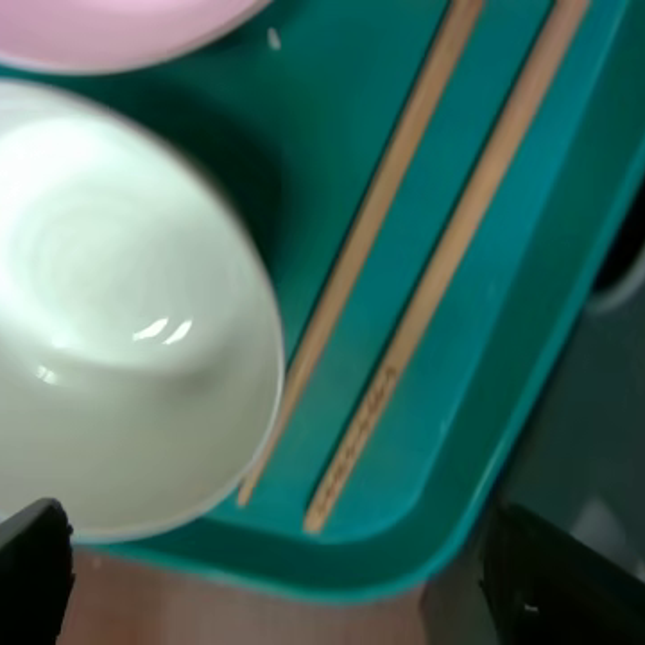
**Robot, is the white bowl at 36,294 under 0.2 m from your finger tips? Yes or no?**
Yes.

